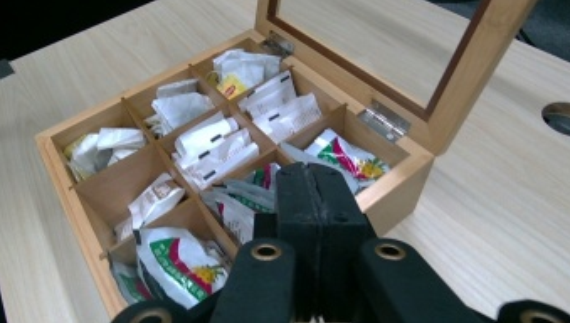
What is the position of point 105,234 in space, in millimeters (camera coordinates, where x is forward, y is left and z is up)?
(270, 136, -55)

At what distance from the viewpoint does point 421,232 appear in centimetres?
30.4

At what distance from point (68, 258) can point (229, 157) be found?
0.172 meters

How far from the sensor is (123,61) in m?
0.491

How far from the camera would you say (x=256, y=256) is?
0.233 ft

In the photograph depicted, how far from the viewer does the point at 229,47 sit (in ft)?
1.187

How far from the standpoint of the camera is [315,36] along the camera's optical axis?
0.328m

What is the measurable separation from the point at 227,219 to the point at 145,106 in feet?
0.506

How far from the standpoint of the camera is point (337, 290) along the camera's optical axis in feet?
0.268

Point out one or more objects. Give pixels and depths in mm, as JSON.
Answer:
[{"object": "box", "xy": [69, 185], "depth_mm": 265}]

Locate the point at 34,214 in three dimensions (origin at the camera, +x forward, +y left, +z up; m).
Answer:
(0.343, 0.242, -0.051)

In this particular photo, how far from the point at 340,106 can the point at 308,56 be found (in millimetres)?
67

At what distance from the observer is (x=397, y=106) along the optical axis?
0.904ft

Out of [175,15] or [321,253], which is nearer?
[321,253]

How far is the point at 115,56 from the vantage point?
1.641 ft

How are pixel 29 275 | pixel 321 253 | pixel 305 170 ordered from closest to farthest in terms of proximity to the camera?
1. pixel 321 253
2. pixel 305 170
3. pixel 29 275

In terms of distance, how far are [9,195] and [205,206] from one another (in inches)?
9.75

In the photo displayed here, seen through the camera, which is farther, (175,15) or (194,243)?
(175,15)
